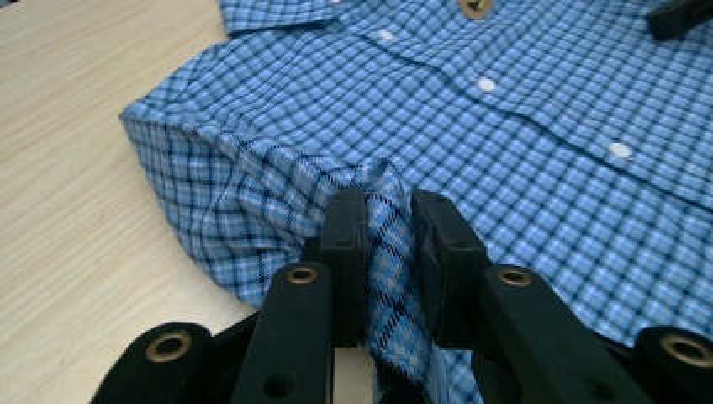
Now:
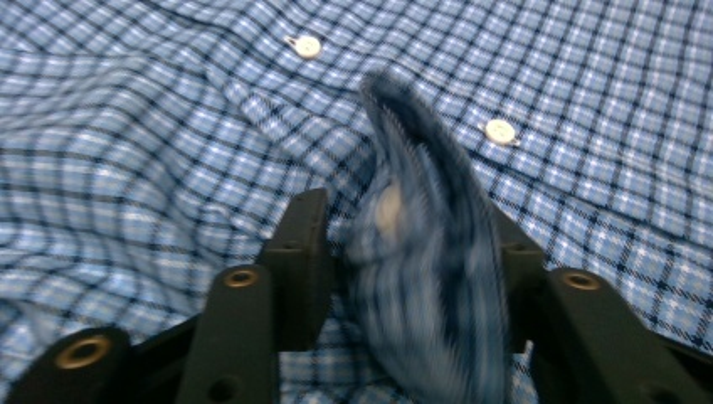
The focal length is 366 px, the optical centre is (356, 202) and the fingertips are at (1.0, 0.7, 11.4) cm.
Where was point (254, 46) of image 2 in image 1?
[452, 80]
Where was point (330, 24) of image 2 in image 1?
[500, 74]
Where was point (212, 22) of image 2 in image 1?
[425, 63]
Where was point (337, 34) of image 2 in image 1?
[505, 80]
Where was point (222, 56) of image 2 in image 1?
[431, 83]
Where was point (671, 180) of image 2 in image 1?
out of view
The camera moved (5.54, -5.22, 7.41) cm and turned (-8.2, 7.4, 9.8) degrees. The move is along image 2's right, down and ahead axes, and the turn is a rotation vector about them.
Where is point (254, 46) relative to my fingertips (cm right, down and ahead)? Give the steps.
Match in image 1: (452, 80)
Lens distortion: small
Without the rotation = (452, 80) rotated by (8.2, -7.4, -9.8) degrees = (380, 11)
Disparity in x = 380 − 254 = 126 px
Pixels from centre = 380 − 356 = 24 px
Depth = (focal length × move right − pixels from centre × move ahead) / disparity = (366 × 5.54 − 24 × 7.41) / 126 = (2027.64 − 177.84) / 126 = 1849.8 / 126 = 14.7 cm
Right of the camera = (x − centre x) × depth / focal length = (254 − 356) × 14.7 / 366 = -4.1 cm
Down from the camera = (y − centre y) × depth / focal length = (46 − 202) × 14.7 / 366 = -6.3 cm
From the fingertips = (right, down, depth) − fingertips = (-4.1, -6.3, 14.7) − (1.0, 0.7, 11.4) = (-5.1, -7.0, 3.3) cm
Between the fingers? no
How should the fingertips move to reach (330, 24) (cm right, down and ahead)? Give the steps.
Match in image 1: (500, 74)
Lens distortion: small
Without the rotation = (500, 74) rotated by (8.2, -7.4, -9.8) degrees = (427, -2)
Disparity in x = 427 − 330 = 97 px
Pixels from centre = 427 − 356 = 71 px
Depth = (focal length × move right − pixels from centre × move ahead) / disparity = (366 × 5.54 − 71 × 7.41) / 97 = (2027.64 − 526.11) / 97 = 1501.53 / 97 = 15.5 cm
Right of the camera = (x − centre x) × depth / focal length = (330 − 356) × 15.5 / 366 = -1.1 cm
Down from the camera = (y − centre y) × depth / focal length = (24 − 202) × 15.5 / 366 = -7.5 cm
From the fingertips = (right, down, depth) − fingertips = (-1.1, -7.5, 15.5) − (1.0, 0.7, 11.4) = (-2.1, -8.2, 4.1) cm
Between the fingers? no
